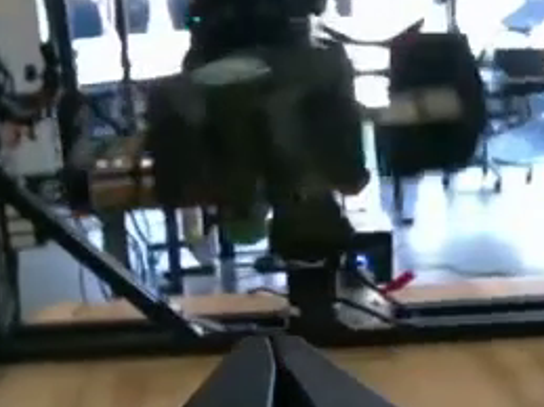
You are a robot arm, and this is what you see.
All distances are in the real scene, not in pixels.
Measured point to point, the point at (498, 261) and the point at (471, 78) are 319.4 cm apart.
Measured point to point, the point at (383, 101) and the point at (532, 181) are 464.0 cm apart.
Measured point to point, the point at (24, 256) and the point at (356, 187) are 58.2 cm apart.
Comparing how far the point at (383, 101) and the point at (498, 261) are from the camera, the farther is the point at (498, 261).
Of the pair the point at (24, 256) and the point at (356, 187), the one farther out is the point at (24, 256).
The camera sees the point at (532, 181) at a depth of 463.1 cm.
